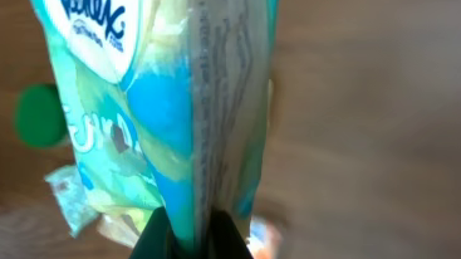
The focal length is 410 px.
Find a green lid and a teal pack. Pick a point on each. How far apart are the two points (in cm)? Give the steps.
Green lid: at (39, 113), depth: about 41.0 cm
Teal pack: at (153, 0), depth: about 6.3 cm
Gap in the image plane: about 16.3 cm
Depth gap = 41.0 - 6.3 = 34.7 cm
Total distance = sqrt(gap in the image plane^2 + depth gap^2) = sqrt(16.3^2 + 34.7^2) = 38.3 cm
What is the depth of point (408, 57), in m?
0.334
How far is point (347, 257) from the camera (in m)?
0.351
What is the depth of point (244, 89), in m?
0.084
